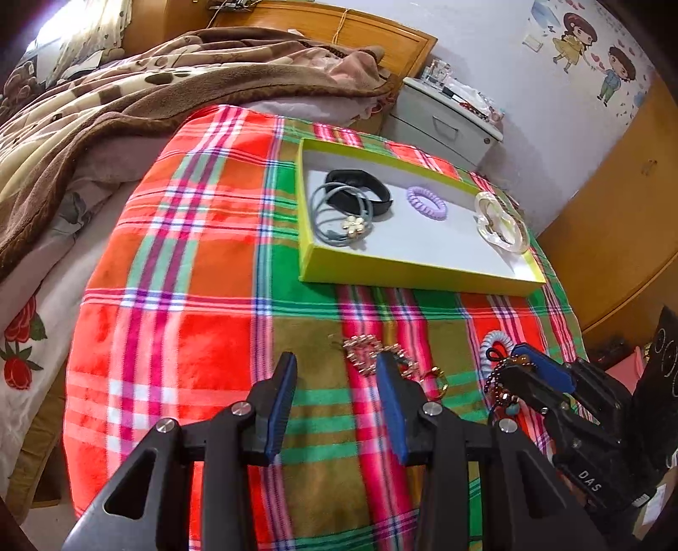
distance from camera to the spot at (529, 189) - 1031 millimetres.
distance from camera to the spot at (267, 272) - 162 millimetres.
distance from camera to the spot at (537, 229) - 1139 millimetres.
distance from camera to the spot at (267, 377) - 128 millimetres.
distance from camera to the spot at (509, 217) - 249 millimetres.
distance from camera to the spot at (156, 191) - 167 millimetres.
